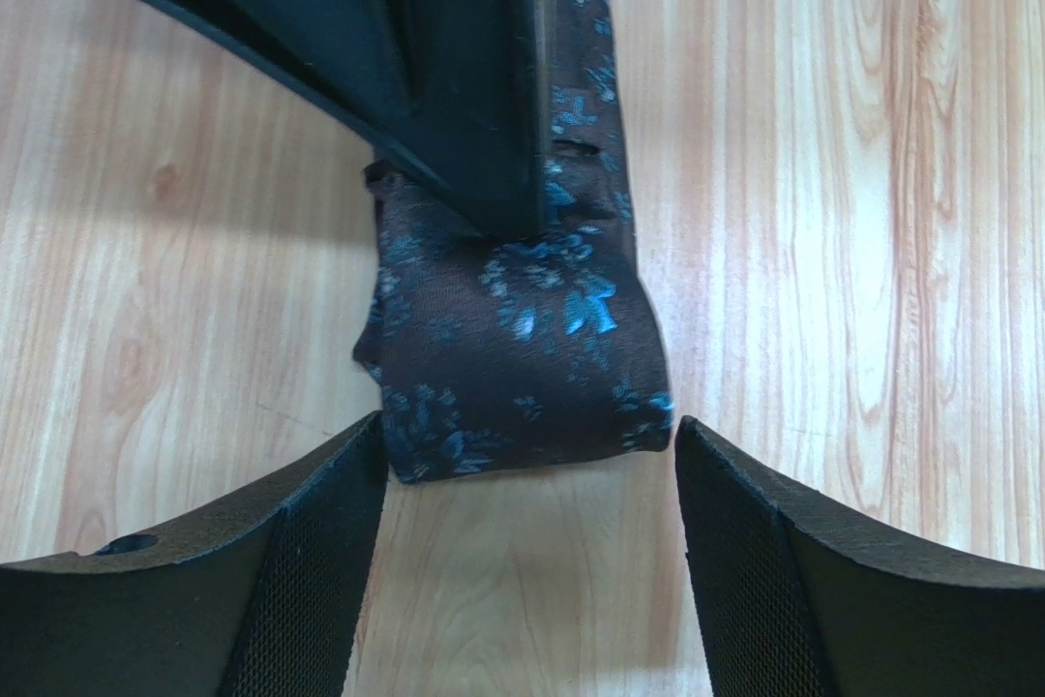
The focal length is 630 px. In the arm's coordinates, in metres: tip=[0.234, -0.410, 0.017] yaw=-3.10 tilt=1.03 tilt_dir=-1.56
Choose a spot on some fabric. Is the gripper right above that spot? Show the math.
Fabric: at (510, 347)
Where the gripper would land: (530, 434)
Error right in the picture ~ -0.005 m
Error up in the picture ~ 0.016 m
Picture right, in the arm's axes = (cos(yaw), sin(yaw)) = (cos(-3.10), sin(-3.10)) = (-0.999, -0.042)
Picture up, in the arm's axes = (-sin(yaw), cos(yaw)) = (0.042, -0.999)
Move = error right * picture right + error up * picture up = -0.005 * (-0.999, -0.042) + 0.016 * (0.042, -0.999) = (0.006, -0.016) m
Target = tip + move = (0.234, -0.410) + (0.006, -0.016) = (0.240, -0.426) m
Length of the move = sqrt(0.006**2 + (-0.016)**2) = 0.017 m
Lined up (within 0.02 m)? 0.017 < 0.02, so yes
